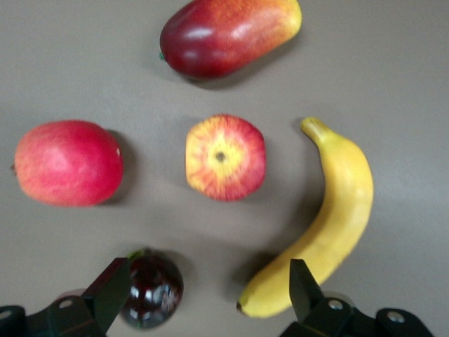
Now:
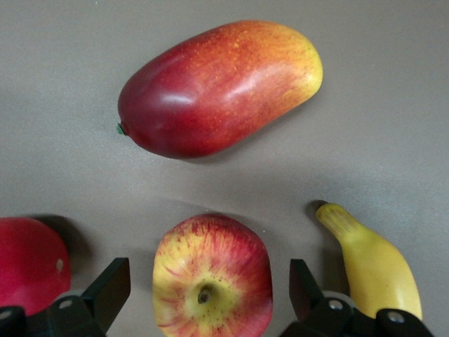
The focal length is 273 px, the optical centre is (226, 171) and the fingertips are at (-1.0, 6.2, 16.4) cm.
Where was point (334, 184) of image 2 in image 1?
[313, 105]
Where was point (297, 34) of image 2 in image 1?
out of view
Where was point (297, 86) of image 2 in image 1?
[282, 23]
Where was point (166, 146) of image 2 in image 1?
[193, 65]
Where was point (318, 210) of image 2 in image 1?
[301, 122]
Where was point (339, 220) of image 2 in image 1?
[316, 127]
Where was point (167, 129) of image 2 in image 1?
[194, 52]
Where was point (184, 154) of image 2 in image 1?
[206, 74]
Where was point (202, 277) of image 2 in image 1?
[219, 143]
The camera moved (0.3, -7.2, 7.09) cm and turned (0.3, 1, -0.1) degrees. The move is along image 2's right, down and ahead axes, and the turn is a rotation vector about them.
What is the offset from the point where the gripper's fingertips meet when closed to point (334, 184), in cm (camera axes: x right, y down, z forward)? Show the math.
In image 1: (313, 105)
Lens distortion: small
Corrected for the turn = (313, 105) rotated by (-0.3, -1, 0.1) degrees = (308, 107)
Parallax in y = 107 - 184 = -77 px
Pixels from centre = 107 - 171 = -64 px
Depth = (focal length * move down - pixels from centre * move ahead) / parallax = (273 * (-7.2) - (-64) * 7.09) / (-77) = (-1965.6 - (-453.76)) / (-77) = -1511.84 / (-77) = 19.6 cm
Right of the camera = (x - centre x) * depth / focal length = (334 - 226) * 19.6 / 273 = 7.8 cm
Down from the camera = (y - centre y) * depth / focal length = (184 - 171) * 19.6 / 273 = 0.9 cm
From the fingertips = (right, down, depth) - fingertips = (7.8, 0.9, 19.6) - (-1.0, 6.2, 16.4) = (8.8, -5.3, 3.2) cm
Between the fingers? no
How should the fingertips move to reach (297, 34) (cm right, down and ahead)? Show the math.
In image 1: out of view, so can't triangulate
Estimated depth: about 15.1 cm
Right of the camera = (x - centre x) * depth / focal length = (297 - 226) * 15.1 / 273 = 3.9 cm
Down from the camera = (y - centre y) * depth / focal length = (34 - 171) * 15.1 / 273 = -7.6 cm
From the fingertips = (right, down, depth) - fingertips = (3.9, -7.6, 15.1) - (-1.0, 6.2, 16.4) = (4.9, -13.8, -1.3) cm
Between the fingers? no
